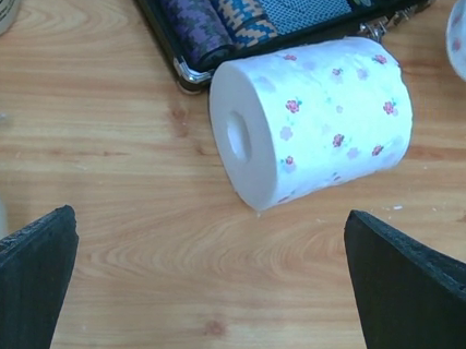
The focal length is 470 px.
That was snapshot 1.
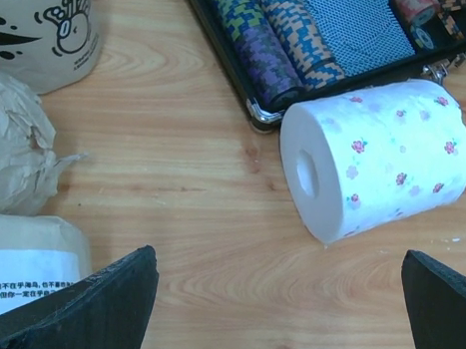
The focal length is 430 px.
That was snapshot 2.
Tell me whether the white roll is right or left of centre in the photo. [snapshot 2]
right

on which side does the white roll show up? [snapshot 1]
right

